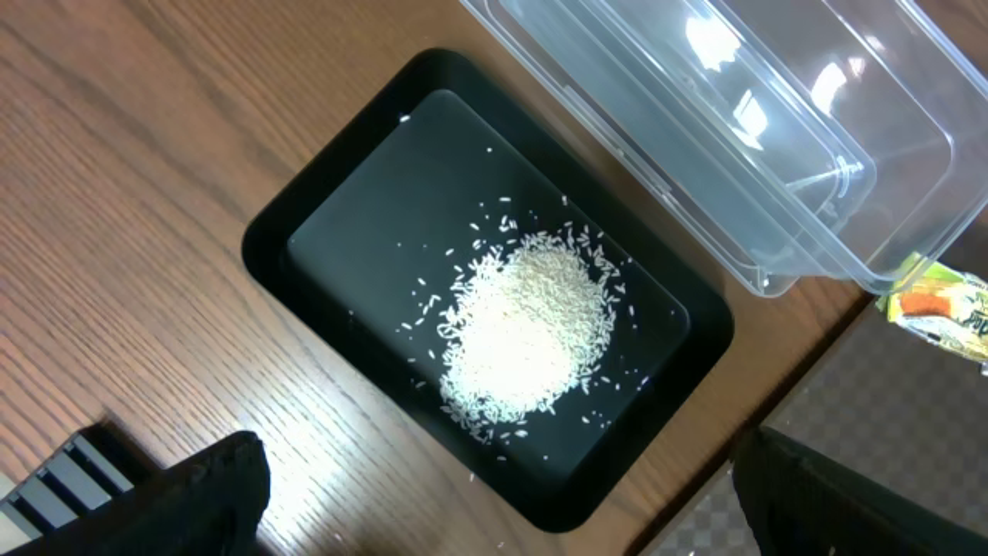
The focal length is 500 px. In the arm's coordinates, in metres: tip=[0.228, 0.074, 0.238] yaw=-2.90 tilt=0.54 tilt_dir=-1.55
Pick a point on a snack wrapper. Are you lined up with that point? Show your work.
Snack wrapper: at (937, 309)
Going straight down, the gripper lands at: (447, 351)
Offset right in the image ≈ 0.351 m
Offset up in the image ≈ 0.034 m
Image right, in the arm's axes = (cos(yaw), sin(yaw)) = (cos(-2.90), sin(-2.90)) = (-0.971, -0.239)
Image up, in the arm's axes = (-sin(yaw), cos(yaw)) = (0.239, -0.971)
Move = offset right × image right + offset up × image up = 0.351 × (-0.971, -0.239) + 0.034 × (0.239, -0.971) = (-0.333, -0.117) m
New position = tip + move = (0.228, 0.074) + (-0.333, -0.117) = (-0.105, -0.043) m
Distance to move = √((-0.333)² + (-0.117)²) = 0.353 m
Lined up (within 0.02 m)? 0.353 ≥ 0.02, so no
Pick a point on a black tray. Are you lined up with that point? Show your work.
Black tray: at (440, 152)
Going straight down, the gripper lands at: (447, 351)
Offset right in the image ≈ -0.008 m
Offset up in the image ≈ 0.138 m
Image right, in the arm's axes = (cos(yaw), sin(yaw)) = (cos(-2.90), sin(-2.90)) = (-0.971, -0.239)
Image up, in the arm's axes = (-sin(yaw), cos(yaw)) = (0.239, -0.971)
Move = offset right × image right + offset up × image up = -0.008 × (-0.971, -0.239) + 0.138 × (0.239, -0.971) = (0.041, -0.132) m
New position = tip + move = (0.228, 0.074) + (0.041, -0.132) = (0.269, -0.058) m
Distance to move = √(0.041² + (-0.132)²) = 0.138 m
Lined up (within 0.02 m)? 0.138 ≥ 0.02, so no
